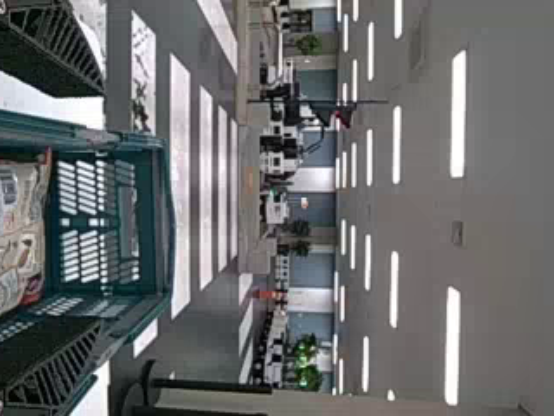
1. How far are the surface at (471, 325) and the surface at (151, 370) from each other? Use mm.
2916
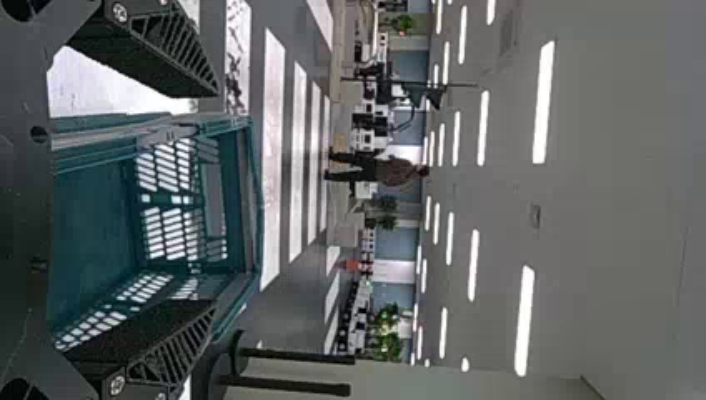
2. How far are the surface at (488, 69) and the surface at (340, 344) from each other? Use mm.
6877
